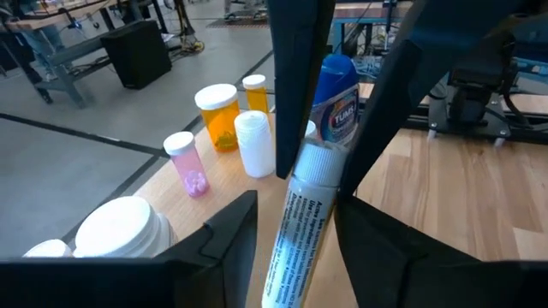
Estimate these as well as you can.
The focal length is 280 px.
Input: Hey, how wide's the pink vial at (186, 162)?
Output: 2.3 cm.
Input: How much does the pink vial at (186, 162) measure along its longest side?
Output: 6.5 cm.
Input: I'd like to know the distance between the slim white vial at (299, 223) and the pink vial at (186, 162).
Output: 17.4 cm.
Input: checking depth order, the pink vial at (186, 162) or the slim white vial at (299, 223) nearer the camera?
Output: The slim white vial.
